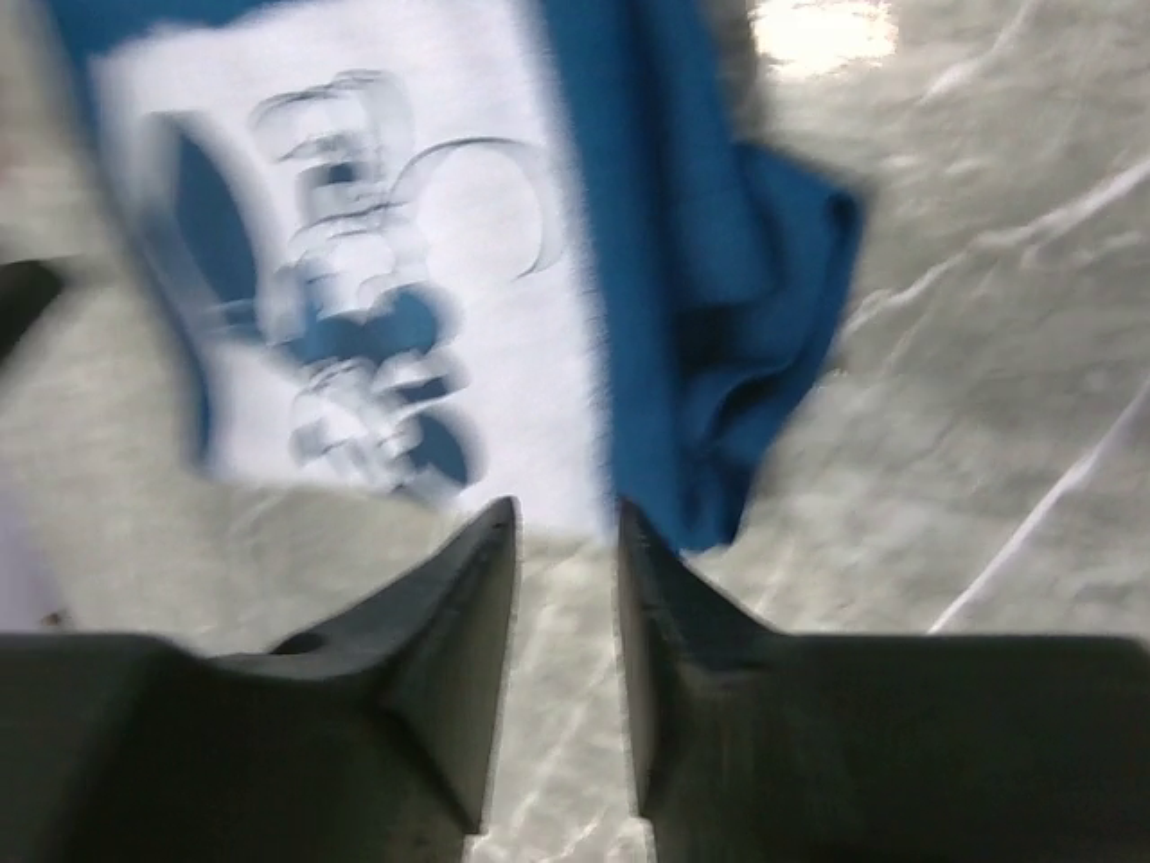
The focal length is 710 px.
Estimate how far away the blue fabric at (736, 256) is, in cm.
15.6
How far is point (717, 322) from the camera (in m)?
0.169
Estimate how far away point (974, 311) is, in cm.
15.3
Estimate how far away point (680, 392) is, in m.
0.168
